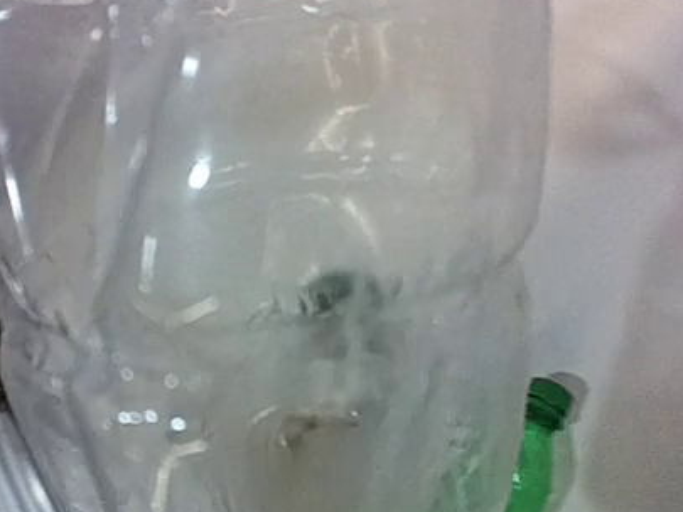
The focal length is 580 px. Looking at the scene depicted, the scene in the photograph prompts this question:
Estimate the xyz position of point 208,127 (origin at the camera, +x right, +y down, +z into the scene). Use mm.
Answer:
(-75, -73, 315)

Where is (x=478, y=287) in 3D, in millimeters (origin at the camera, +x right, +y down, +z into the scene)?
(87, 19, 359)

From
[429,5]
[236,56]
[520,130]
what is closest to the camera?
[236,56]

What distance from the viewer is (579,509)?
0.975ft

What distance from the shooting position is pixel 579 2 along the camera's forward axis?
1.657 feet

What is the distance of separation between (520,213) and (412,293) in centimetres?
11.7

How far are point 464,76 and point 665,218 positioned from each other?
17.9 cm

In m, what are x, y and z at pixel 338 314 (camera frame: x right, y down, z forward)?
(-0.002, 0.032, 0.320)

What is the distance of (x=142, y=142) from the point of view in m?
0.304

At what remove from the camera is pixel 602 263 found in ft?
1.214

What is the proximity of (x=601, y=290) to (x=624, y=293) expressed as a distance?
0.017 meters

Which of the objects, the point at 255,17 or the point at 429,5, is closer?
the point at 255,17

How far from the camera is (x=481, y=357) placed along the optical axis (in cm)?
33.7

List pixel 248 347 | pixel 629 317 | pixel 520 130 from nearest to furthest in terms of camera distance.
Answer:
pixel 248 347 → pixel 629 317 → pixel 520 130

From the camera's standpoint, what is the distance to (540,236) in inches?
15.50

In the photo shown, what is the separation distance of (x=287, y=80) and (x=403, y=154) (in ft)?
0.282

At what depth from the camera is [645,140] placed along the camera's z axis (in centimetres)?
40.9

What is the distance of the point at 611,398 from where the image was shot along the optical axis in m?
0.325

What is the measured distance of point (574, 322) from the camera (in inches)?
14.01

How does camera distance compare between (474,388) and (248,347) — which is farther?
(474,388)

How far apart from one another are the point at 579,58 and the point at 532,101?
84mm

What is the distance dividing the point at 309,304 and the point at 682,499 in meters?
0.254

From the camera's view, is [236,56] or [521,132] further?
[521,132]
